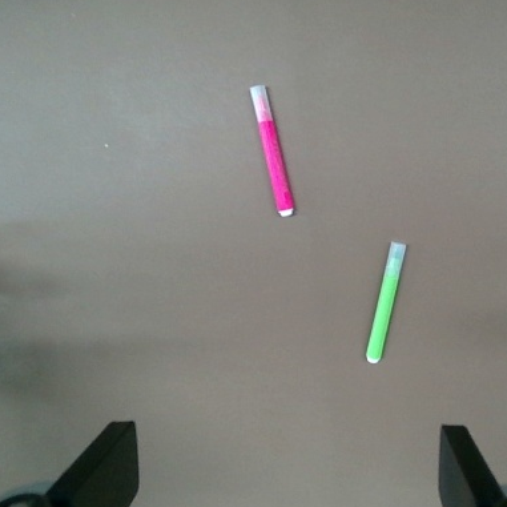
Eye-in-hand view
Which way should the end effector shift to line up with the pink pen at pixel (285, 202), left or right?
left
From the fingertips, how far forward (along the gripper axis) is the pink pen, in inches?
14.8
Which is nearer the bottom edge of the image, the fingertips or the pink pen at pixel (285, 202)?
the fingertips
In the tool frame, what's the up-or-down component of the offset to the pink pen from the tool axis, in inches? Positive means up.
+2.6
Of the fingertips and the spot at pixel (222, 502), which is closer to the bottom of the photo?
the spot at pixel (222, 502)
